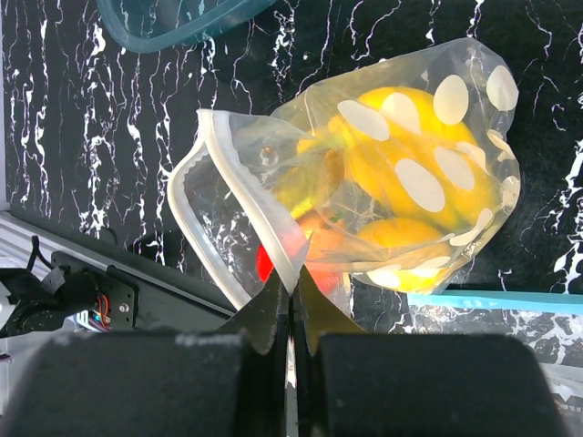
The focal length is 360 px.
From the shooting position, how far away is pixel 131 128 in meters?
0.493

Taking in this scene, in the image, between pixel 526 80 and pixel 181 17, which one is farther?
pixel 181 17

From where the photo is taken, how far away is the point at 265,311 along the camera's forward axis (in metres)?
0.092

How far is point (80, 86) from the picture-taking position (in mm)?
524

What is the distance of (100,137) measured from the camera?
0.523 m

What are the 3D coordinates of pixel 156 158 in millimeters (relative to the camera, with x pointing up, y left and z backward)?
(86, 188, -481)

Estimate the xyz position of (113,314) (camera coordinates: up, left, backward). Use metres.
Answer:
(-0.145, 0.285, -0.555)

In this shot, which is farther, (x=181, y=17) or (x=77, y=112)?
(x=77, y=112)

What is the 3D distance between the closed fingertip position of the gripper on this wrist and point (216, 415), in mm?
114

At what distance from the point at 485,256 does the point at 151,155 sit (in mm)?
422

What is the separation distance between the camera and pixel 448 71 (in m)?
0.298

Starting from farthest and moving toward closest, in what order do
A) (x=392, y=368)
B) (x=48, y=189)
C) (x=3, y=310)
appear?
(x=48, y=189)
(x=3, y=310)
(x=392, y=368)

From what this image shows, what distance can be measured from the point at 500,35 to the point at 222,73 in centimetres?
28.6

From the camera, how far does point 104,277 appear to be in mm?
548

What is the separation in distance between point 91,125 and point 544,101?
562 millimetres

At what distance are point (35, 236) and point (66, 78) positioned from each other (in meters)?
0.278

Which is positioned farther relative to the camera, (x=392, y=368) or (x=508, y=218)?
(x=508, y=218)

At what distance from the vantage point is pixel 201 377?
3.6 cm

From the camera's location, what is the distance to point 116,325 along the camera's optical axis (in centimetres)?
55.8

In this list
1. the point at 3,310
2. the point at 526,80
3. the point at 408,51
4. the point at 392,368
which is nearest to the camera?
the point at 392,368

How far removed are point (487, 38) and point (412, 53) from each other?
0.062 metres

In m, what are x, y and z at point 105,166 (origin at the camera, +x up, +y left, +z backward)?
(0.084, 0.282, -0.526)

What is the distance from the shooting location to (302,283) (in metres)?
0.116

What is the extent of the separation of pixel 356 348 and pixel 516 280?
0.343m

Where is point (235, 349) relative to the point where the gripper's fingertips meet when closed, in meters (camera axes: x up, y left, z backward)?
(0.005, 0.005, 0.109)

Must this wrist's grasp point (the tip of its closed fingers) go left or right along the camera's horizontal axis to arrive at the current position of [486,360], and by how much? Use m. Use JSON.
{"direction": "right", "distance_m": 0.019}

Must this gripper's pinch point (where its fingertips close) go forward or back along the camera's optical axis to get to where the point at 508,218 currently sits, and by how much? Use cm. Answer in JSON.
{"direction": "forward", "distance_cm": 16.6}
